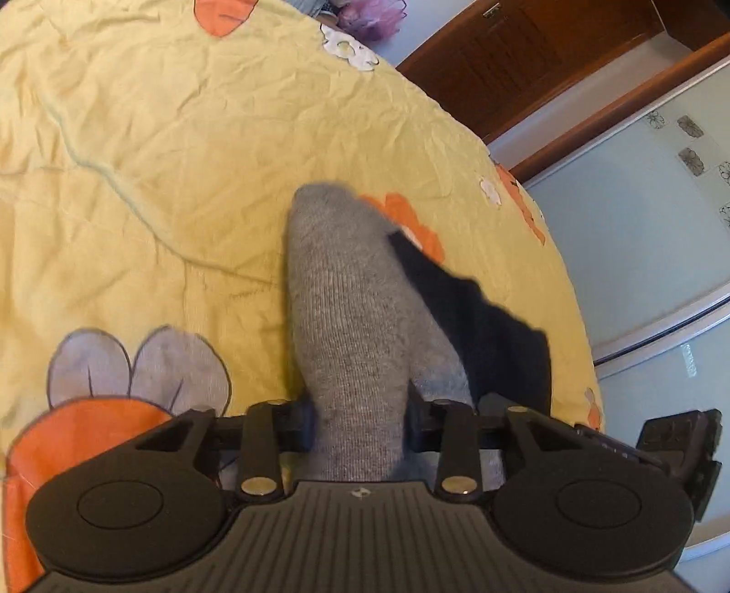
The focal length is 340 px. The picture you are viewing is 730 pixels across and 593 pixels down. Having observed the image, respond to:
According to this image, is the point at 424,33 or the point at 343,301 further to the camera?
the point at 424,33

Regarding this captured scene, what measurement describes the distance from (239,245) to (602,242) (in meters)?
1.152

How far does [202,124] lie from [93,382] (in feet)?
0.515

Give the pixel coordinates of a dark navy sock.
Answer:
[484,329]

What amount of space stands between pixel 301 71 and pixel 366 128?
87 millimetres

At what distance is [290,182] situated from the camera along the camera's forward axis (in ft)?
0.664

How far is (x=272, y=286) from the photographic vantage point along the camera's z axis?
0.535 feet

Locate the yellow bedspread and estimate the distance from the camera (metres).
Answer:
[183,137], 0.158 metres

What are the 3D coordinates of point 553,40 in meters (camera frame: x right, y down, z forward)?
(1.230, -1.655, 1.402)

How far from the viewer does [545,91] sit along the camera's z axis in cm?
175.1

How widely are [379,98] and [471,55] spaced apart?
1934mm

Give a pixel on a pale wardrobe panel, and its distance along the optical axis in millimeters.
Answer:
(639, 228), 790 millimeters

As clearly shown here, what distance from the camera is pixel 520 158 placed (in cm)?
197.0

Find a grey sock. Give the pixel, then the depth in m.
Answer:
(347, 297), 0.140 m

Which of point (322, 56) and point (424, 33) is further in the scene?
point (424, 33)

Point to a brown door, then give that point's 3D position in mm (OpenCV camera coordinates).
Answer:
[525,59], at (1061, -1549, 1573)

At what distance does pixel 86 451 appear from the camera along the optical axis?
3.15 inches

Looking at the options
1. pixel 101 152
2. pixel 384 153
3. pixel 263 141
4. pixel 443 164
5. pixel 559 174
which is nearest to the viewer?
pixel 101 152

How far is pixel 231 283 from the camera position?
149mm

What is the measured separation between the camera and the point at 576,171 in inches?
40.78

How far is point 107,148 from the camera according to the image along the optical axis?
0.122m

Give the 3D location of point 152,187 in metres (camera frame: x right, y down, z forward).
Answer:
(-0.100, -0.056, 0.136)
